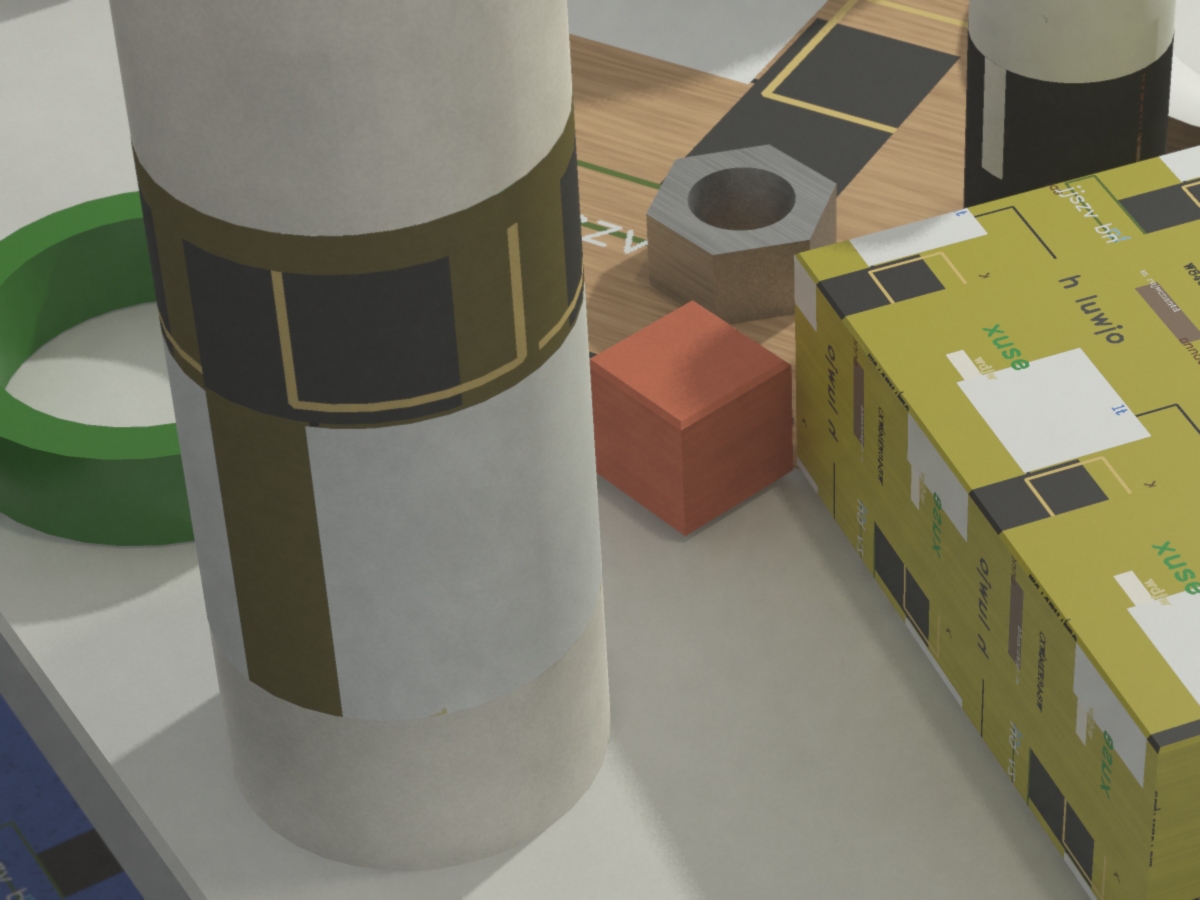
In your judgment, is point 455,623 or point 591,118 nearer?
point 455,623

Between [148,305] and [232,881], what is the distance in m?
0.19

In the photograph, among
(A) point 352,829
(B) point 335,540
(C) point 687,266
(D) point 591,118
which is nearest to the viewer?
(B) point 335,540

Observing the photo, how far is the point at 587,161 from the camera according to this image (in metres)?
0.84

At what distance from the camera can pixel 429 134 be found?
559 mm

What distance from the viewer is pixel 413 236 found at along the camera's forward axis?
0.57 m

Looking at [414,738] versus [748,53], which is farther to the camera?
[748,53]

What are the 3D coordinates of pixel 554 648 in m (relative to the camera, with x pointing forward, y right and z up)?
(0.646, -0.008, -0.037)

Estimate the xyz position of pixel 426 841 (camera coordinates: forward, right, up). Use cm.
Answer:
(65.9, -3.3, -7.4)

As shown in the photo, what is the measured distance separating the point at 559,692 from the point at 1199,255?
0.16 meters

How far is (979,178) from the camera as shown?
76.9 cm

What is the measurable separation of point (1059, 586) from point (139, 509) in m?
0.21

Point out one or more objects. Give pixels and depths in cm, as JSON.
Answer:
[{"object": "nut", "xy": [737, 230], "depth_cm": 81.2}]

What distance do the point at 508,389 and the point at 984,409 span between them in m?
0.11

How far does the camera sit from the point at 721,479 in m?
0.73

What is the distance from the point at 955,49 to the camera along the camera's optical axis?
2.856 ft

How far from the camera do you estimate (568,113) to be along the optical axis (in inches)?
23.26

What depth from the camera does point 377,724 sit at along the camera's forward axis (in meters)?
0.64
